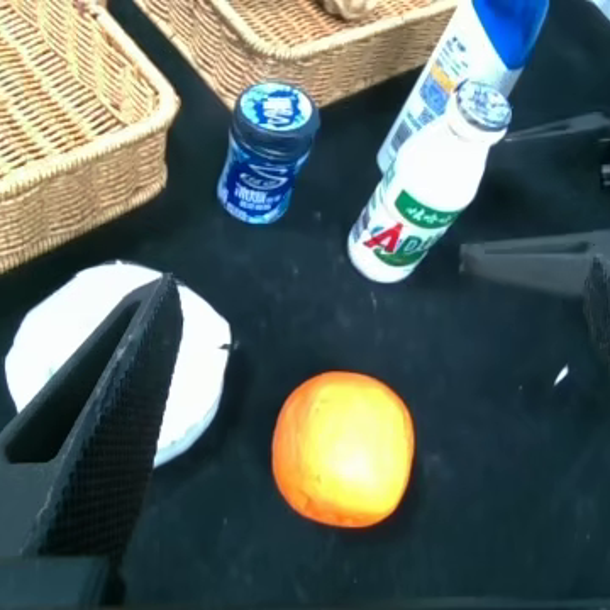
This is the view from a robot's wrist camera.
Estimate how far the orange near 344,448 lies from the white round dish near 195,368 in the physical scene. 3.4 inches
